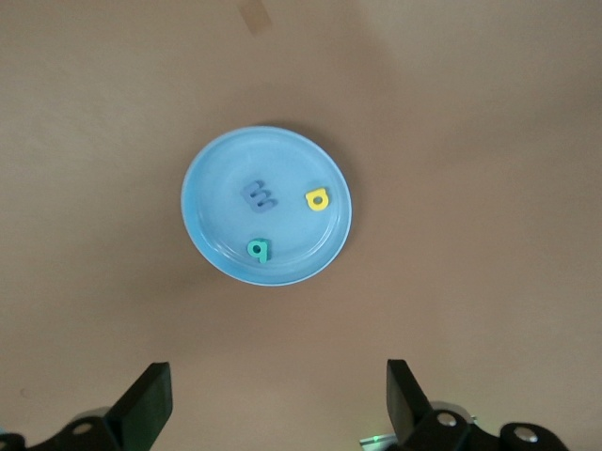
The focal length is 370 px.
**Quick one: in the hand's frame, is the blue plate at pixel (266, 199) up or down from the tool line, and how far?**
Up: 7.4 centimetres

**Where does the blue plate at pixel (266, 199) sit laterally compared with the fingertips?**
Left: 3.5 centimetres

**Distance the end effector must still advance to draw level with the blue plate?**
28.4 centimetres

